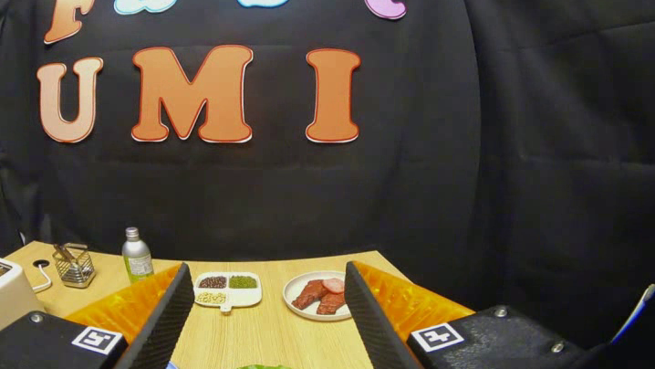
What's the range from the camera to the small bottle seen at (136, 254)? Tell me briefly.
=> The small bottle seen at (136, 254) sits about 0.515 meters away.
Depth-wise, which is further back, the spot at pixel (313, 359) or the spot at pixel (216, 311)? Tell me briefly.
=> I think the spot at pixel (216, 311).
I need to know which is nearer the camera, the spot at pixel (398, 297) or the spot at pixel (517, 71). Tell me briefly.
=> It's the spot at pixel (398, 297).
